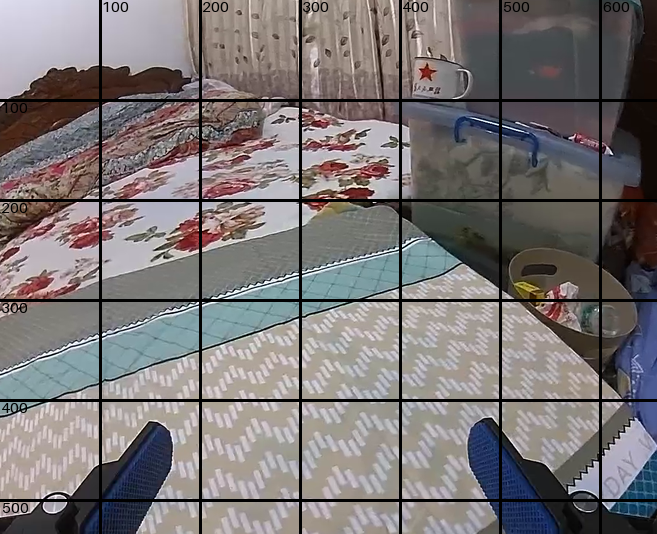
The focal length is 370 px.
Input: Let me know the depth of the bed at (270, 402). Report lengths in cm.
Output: Roughly 30.0 cm.
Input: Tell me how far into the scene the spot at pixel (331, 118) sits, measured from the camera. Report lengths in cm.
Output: Roughly 157.7 cm.
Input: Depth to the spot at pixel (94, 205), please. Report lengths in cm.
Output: Roughly 106.9 cm.
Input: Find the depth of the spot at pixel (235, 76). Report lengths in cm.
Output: Roughly 191.0 cm.
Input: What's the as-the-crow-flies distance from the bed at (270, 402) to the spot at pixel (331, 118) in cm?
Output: Roughly 149.9 cm.
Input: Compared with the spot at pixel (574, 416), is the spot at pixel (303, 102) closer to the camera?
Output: No.
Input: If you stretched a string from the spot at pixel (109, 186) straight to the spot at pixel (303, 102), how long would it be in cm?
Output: Roughly 99.6 cm.
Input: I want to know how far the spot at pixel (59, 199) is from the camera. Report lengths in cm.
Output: Roughly 108.6 cm.
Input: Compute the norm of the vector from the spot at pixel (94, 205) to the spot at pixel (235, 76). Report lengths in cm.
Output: Roughly 124.6 cm.
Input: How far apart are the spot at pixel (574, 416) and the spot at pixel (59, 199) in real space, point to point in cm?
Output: Roughly 151.2 cm.
